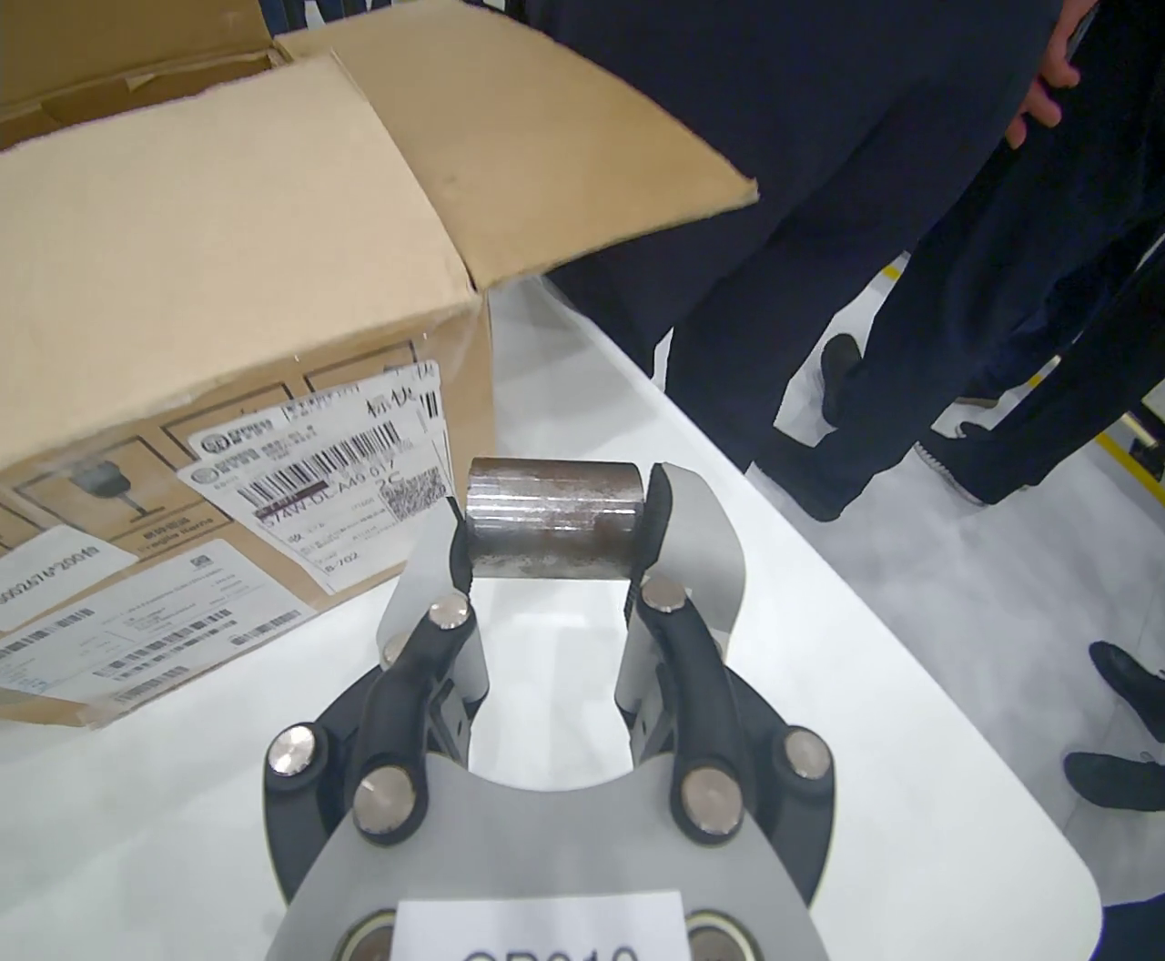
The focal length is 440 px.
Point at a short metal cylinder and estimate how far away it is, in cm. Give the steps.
Location: (540, 519)
Endpoints: (466, 516), (637, 523)
Span in pixels = sqrt((637 - 466)^2 + (523 - 516)^2) = 171 px
Real span ≈ 4.5 cm
Distance from the camera = focal length * real span / span in pixels = 440 * 4.5 / 171 = 11.6 cm
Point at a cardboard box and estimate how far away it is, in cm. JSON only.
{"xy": [244, 318], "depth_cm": 10.9}
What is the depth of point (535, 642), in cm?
23.6
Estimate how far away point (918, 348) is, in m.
0.63
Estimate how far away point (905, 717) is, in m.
0.23
